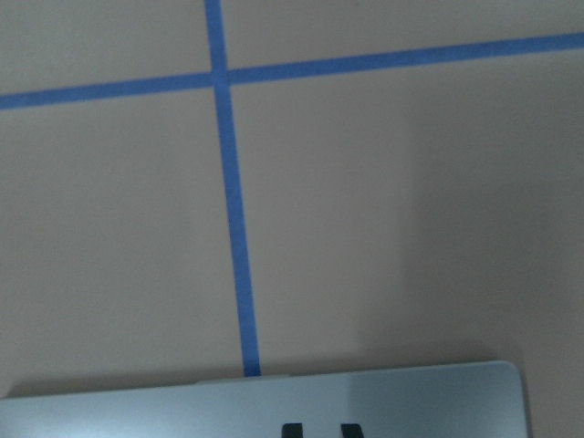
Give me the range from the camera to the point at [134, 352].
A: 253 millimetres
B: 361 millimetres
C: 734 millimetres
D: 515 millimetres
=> A
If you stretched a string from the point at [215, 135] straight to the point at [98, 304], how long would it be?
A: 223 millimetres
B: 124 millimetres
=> B
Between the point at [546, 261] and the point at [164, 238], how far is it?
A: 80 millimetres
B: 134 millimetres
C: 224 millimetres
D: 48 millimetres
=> C
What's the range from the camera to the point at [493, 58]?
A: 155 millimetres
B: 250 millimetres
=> B
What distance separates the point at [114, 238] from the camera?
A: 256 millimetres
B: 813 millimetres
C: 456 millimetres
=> A
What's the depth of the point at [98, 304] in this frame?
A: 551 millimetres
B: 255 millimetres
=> B
